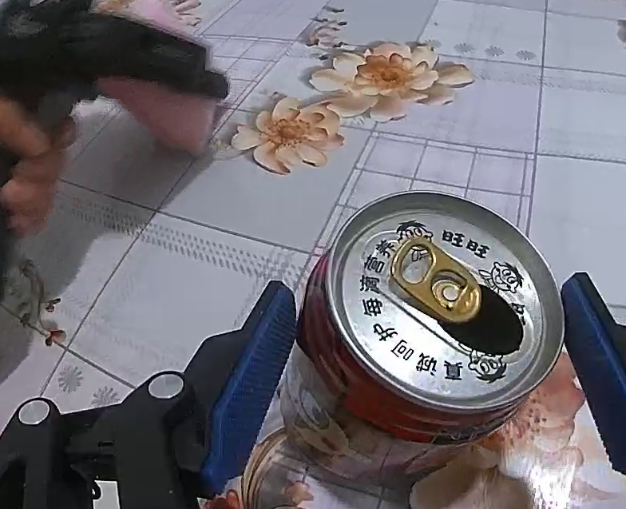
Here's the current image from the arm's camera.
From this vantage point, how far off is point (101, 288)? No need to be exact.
10 inches

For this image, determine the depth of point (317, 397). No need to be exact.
5 inches

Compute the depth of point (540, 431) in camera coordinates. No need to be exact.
7 inches

